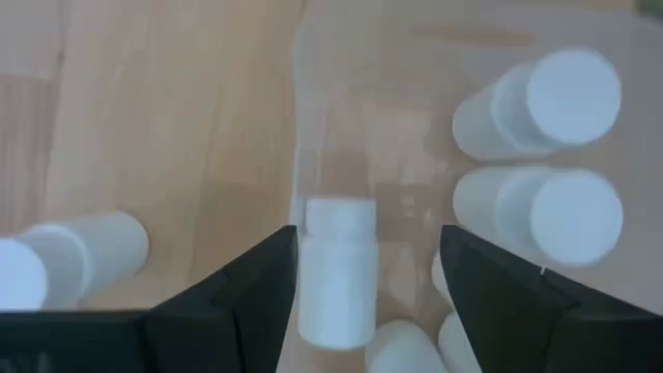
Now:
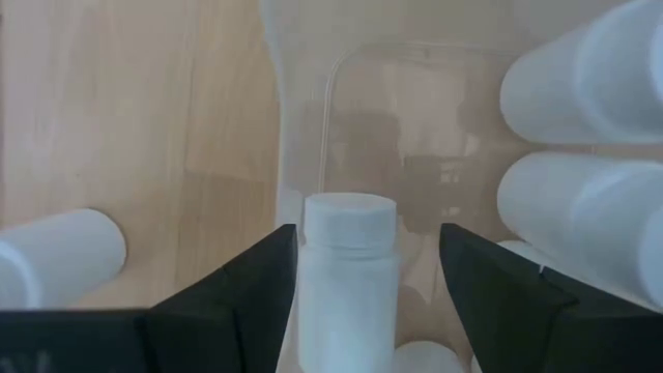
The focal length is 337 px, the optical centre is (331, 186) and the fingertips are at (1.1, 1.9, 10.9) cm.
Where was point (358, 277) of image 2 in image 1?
[350, 259]
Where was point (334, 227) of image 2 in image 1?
[331, 218]
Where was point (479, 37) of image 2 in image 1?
[436, 84]
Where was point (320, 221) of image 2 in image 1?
[320, 215]
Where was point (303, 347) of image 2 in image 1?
[304, 317]
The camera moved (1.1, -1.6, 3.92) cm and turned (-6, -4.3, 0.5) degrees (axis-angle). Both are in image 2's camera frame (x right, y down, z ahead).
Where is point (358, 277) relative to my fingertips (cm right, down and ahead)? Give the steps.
In image 1: (350, 259)
Lens distortion: small
Corrected for the turn = (350, 259) rotated by (6, 4.3, -0.5) degrees = (375, 223)
Parallax in y = 223 - 277 = -54 px
Pixels from centre = 223 - 186 = 37 px
Depth = (focal length * move down - pixels from centre * move ahead) / parallax = (337 * (-1.6) - 37 * 3.92) / (-54) = (-539.2 - 145.04) / (-54) = -684.24 / (-54) = 12.7 cm
Right of the camera = (x - centre x) * depth / focal length = (358 - 331) * 12.7 / 337 = 1.0 cm
Down from the camera = (y - centre y) * depth / focal length = (277 - 186) * 12.7 / 337 = 3.4 cm
From the fingertips = (right, down, depth) - fingertips = (1.0, 3.4, 12.7) - (1.1, 1.9, 10.9) = (-0.1, 1.5, 1.8) cm
Would the fingertips close on that exact spot? no
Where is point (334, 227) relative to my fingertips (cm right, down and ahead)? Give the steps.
In image 1: (331, 218)
Lens distortion: small
Corrected for the turn = (331, 218) rotated by (6, 4.3, -0.5) degrees = (356, 183)
Parallax in y = 183 - 227 = -44 px
Pixels from centre = 183 - 186 = -3 px
Depth = (focal length * move down - pixels from centre * move ahead) / parallax = (337 * (-1.6) - (-3) * 3.92) / (-44) = (-539.2 - (-11.76)) / (-44) = -527.44 / (-44) = 12.0 cm
Right of the camera = (x - centre x) * depth / focal length = (334 - 331) * 12.0 / 337 = 0.1 cm
Down from the camera = (y - centre y) * depth / focal length = (227 - 186) * 12.0 / 337 = 1.5 cm
From the fingertips = (right, down, depth) - fingertips = (0.1, 1.5, 12.0) - (1.1, 1.9, 10.9) = (-1.0, -0.4, 1.1) cm
Would the fingertips close on that exact spot? maybe
